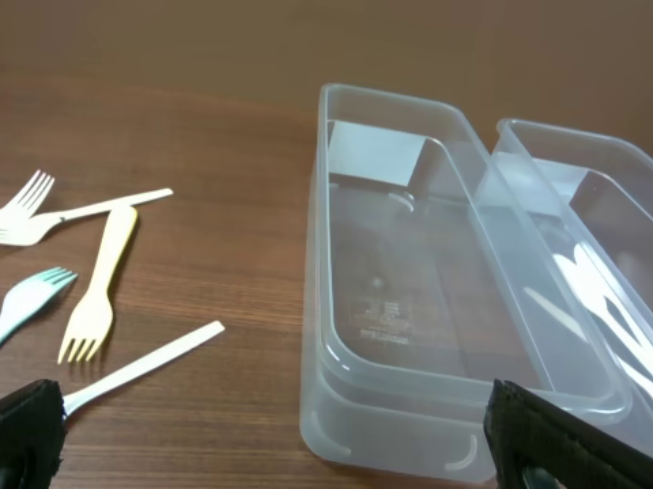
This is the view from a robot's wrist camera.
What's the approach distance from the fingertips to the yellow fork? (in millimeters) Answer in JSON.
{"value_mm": 185}

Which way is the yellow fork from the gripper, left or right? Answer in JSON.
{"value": "left"}

